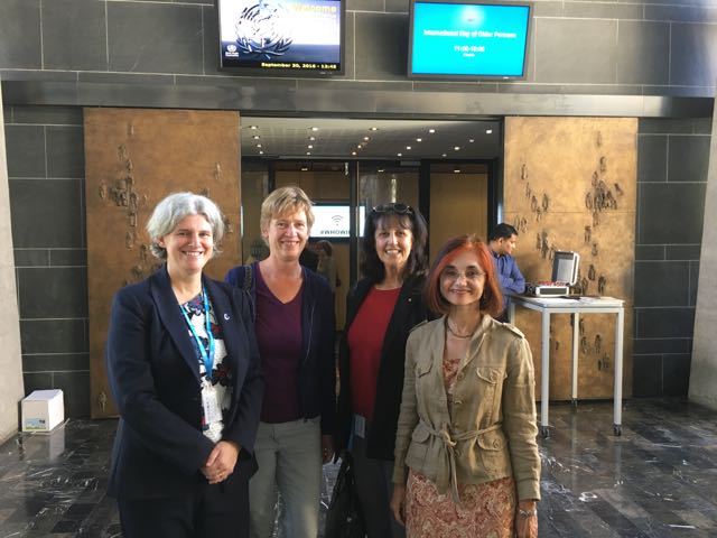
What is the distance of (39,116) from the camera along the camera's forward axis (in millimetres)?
5324

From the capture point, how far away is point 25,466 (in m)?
4.26

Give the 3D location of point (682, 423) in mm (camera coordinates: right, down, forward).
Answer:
(2845, 1351, 5320)

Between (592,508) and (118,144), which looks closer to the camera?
(592,508)

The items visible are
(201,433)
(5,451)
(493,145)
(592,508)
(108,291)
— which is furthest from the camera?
(493,145)

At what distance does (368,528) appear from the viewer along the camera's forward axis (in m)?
2.29

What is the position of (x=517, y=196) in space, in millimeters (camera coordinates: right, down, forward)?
(1530, -697, 5852)

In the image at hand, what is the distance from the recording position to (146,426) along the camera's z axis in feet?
5.59

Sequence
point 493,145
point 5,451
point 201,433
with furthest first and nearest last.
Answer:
point 493,145
point 5,451
point 201,433

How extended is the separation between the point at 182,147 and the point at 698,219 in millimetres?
5115

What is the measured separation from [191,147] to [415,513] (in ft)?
14.2

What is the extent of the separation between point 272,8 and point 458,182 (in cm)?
585

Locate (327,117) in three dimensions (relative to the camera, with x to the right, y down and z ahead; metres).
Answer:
(-0.29, -1.44, 5.75)

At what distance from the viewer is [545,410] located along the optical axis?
492 centimetres

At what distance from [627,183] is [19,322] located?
5826mm

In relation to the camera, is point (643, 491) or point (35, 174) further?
point (35, 174)

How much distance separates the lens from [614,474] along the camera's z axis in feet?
13.5

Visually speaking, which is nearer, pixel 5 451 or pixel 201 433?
pixel 201 433

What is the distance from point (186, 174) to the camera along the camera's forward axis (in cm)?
551

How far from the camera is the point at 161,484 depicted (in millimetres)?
1759

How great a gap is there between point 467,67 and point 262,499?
4.57 meters

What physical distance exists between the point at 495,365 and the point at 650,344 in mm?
4968

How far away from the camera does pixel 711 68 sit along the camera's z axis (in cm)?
604
